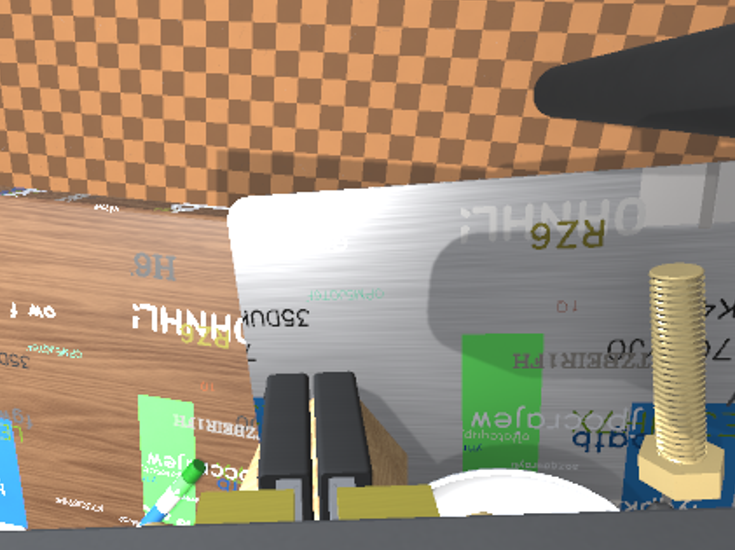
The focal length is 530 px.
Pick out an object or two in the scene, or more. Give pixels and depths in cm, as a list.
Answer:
- pen (175, 493): 31.5 cm
- bolt (680, 390): 25.3 cm

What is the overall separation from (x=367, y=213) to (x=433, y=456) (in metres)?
0.142

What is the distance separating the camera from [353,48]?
1.028 metres

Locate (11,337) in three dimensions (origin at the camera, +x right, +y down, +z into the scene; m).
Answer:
(-0.221, 0.039, 0.303)

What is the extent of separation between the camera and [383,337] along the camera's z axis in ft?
0.924

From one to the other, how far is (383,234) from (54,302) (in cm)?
19.8

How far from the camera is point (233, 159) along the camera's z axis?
1.108 m

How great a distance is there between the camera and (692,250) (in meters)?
0.258

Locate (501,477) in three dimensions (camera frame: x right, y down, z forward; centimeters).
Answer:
(6.9, 10.7, 28.8)

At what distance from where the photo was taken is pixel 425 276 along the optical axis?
0.885ft

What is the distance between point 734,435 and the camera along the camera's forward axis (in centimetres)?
28.3

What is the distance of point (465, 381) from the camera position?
0.286m

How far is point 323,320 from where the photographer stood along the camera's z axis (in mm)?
281

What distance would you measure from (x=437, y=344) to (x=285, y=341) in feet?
0.265
